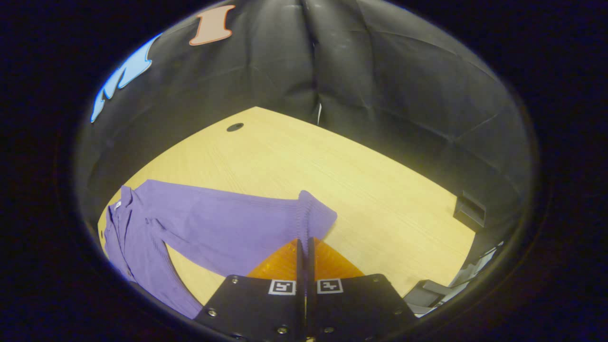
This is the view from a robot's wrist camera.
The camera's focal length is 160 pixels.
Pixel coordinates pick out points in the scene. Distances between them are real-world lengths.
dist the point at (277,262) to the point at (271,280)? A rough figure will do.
3 cm
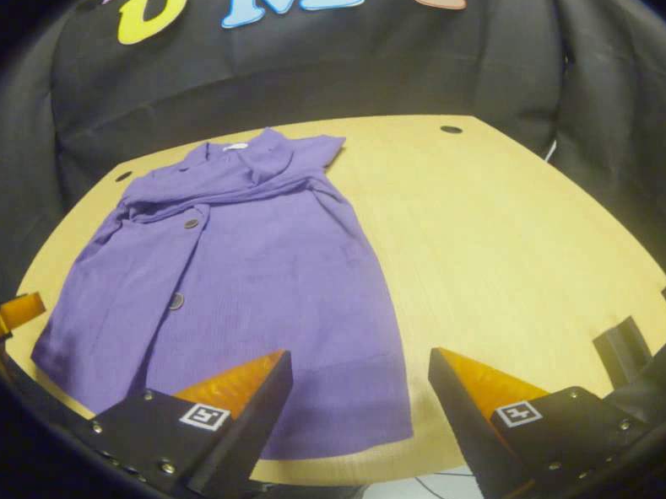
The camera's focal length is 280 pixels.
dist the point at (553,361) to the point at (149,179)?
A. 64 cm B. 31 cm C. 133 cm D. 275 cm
A
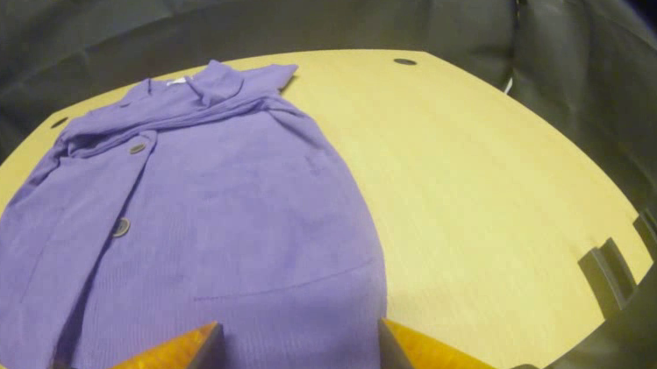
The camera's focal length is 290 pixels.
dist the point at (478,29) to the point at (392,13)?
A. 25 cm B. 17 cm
A
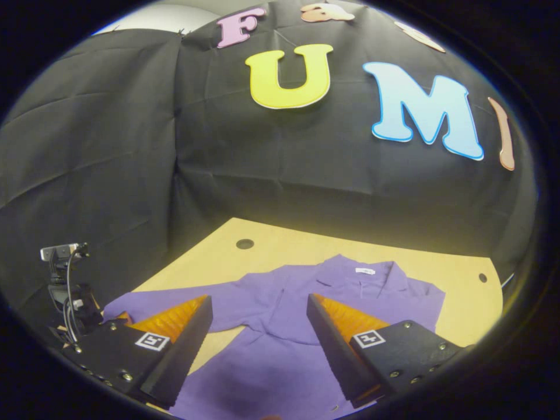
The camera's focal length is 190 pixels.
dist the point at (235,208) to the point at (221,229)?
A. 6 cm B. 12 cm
B
